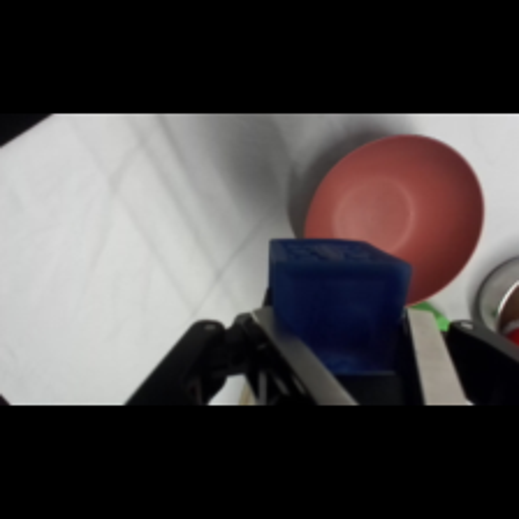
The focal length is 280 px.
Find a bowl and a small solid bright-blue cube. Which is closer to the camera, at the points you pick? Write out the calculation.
Bowl: at (415, 198), depth ~ 31.9 cm
Small solid bright-blue cube: at (344, 300), depth ~ 11.1 cm
Depths: 11.1 < 31.9
Closer to the camera: small solid bright-blue cube
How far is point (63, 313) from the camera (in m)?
0.381
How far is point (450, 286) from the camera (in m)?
0.359
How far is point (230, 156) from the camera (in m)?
0.318
